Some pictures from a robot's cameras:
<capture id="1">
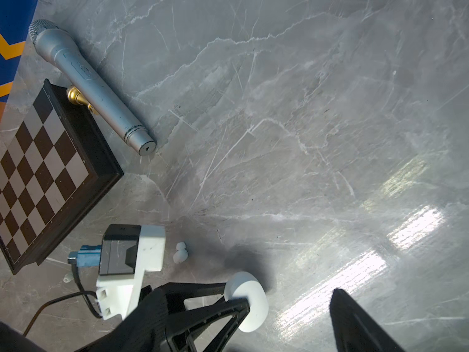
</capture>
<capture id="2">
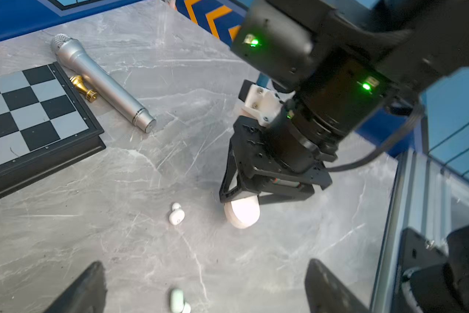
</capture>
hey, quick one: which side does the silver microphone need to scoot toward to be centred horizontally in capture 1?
right
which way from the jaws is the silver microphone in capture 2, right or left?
left
